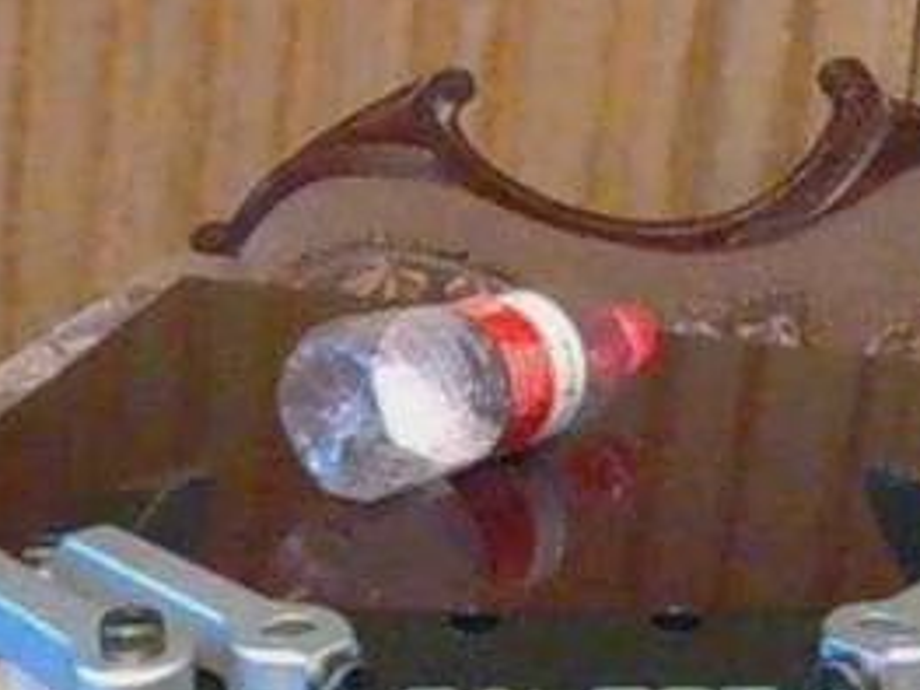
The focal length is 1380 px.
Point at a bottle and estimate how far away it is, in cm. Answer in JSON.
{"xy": [404, 397], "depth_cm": 48.1}
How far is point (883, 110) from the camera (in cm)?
195.0
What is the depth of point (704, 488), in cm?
54.0
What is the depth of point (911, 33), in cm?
243.8
